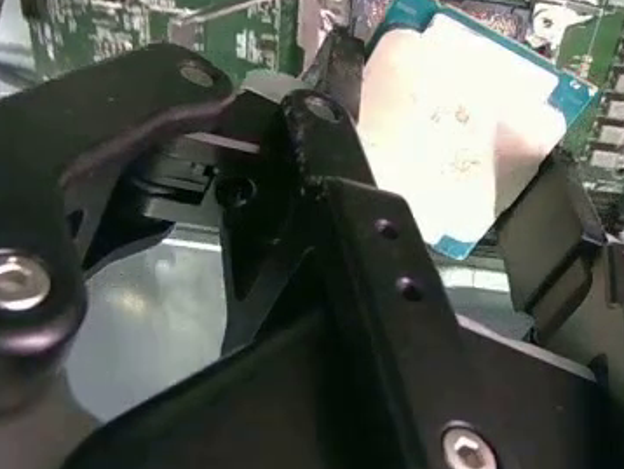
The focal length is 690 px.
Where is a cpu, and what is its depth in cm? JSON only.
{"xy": [461, 136], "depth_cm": 14.4}
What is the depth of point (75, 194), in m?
0.079
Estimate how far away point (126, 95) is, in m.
0.092
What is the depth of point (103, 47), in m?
0.249
